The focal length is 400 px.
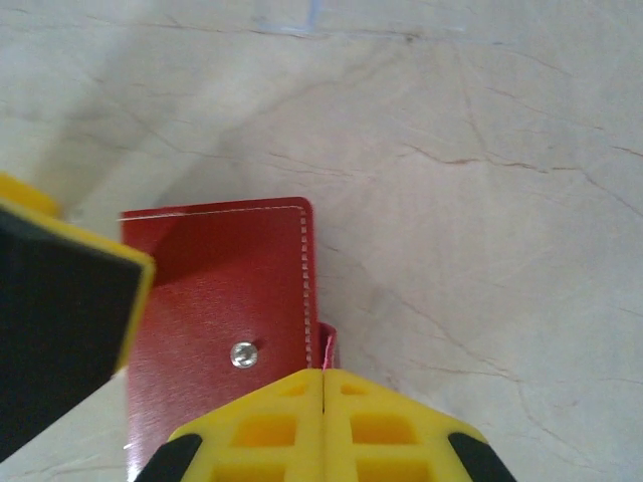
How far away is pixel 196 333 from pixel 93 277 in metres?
0.048

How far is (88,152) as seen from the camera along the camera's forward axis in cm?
16.2

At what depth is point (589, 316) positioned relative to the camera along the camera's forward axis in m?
0.154

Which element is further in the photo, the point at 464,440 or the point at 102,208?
the point at 102,208

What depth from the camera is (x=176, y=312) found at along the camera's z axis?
0.448ft

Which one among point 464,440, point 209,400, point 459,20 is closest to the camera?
point 464,440

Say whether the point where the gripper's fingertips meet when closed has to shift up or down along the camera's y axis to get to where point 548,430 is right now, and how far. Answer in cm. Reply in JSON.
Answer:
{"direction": "down", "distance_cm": 3.9}

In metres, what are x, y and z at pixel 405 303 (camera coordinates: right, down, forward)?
(0.035, 0.024, 0.157)

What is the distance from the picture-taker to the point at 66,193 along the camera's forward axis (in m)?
0.163

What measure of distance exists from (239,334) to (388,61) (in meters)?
0.119

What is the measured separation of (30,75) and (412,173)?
163mm

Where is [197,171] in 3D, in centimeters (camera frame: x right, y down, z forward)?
(-4.9, -2.9, 16.0)

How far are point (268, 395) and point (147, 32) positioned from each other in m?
0.155

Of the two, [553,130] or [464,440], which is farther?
[553,130]

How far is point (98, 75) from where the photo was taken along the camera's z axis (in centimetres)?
16.2

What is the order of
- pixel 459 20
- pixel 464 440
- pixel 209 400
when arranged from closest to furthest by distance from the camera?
pixel 464 440 < pixel 209 400 < pixel 459 20

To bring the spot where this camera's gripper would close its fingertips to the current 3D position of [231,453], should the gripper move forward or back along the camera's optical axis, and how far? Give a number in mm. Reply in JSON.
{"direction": "back", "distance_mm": 34}

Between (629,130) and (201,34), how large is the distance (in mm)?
174

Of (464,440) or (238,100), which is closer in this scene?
(464,440)

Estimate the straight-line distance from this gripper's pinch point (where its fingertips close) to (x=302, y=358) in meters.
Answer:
0.038

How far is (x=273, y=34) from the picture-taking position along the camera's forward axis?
0.158 meters

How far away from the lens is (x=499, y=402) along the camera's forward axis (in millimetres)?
155

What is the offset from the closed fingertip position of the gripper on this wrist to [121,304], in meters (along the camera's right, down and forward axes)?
(-0.055, -0.018, 0.014)

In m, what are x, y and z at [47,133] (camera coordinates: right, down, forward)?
(-0.112, -0.046, 0.163)

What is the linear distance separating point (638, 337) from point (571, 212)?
5.6 cm

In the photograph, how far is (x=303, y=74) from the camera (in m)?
0.158

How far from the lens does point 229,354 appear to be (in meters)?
0.134
